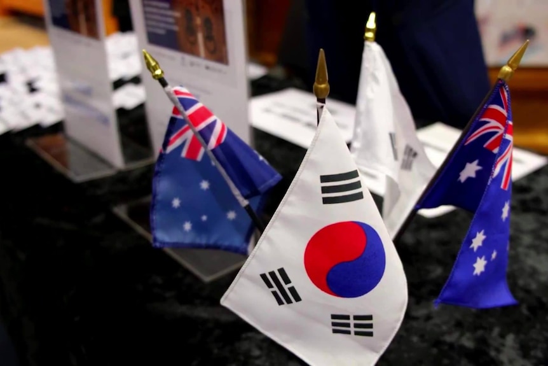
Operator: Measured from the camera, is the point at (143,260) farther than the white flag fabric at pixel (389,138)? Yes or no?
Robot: Yes
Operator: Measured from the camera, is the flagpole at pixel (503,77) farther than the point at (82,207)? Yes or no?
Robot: No
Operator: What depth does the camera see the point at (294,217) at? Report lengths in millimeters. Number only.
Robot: 630
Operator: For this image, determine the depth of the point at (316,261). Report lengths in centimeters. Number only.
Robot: 63.5
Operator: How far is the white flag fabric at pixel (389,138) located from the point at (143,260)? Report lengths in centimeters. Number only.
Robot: 30.6
